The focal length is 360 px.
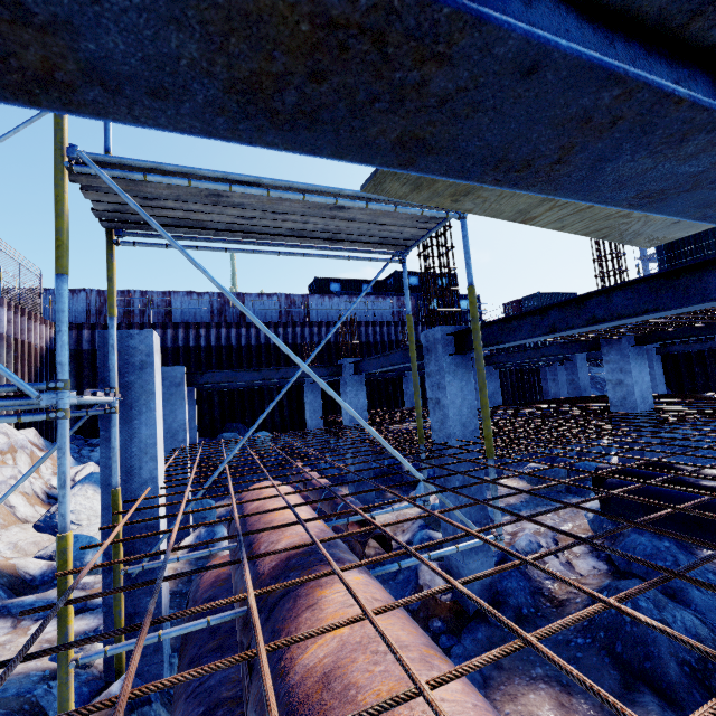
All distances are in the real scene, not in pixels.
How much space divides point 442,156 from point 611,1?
56 centimetres

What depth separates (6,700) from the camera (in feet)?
11.2

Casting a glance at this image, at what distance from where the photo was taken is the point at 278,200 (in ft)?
12.9

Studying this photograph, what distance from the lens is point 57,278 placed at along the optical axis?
9.14 feet

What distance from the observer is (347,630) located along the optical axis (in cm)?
215

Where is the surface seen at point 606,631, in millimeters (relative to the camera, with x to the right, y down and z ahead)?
(3303, 3629, 4750)

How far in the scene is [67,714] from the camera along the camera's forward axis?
121 centimetres

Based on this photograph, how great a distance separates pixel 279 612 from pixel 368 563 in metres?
1.00

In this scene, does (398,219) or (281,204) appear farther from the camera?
(398,219)

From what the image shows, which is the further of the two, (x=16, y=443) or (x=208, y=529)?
(x=16, y=443)

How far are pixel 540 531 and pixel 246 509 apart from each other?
20.1 ft

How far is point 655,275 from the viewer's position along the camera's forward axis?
3.36 m

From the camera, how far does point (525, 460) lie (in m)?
4.19

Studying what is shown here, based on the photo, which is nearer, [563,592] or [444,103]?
[444,103]

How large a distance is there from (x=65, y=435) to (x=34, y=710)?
303 cm

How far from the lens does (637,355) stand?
819cm

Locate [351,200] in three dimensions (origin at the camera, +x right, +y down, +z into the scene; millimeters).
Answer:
(-66, -1683, 3832)

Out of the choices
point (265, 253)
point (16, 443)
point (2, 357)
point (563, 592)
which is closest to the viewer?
point (265, 253)

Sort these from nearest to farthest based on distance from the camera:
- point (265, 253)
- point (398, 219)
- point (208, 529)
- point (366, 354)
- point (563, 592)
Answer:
point (398, 219) < point (265, 253) < point (563, 592) < point (208, 529) < point (366, 354)

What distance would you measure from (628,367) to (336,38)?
9.82 metres

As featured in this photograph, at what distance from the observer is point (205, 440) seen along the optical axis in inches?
688

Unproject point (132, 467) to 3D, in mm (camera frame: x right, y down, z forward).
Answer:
(-2755, 1333, 4375)

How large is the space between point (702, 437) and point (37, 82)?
64.6 feet
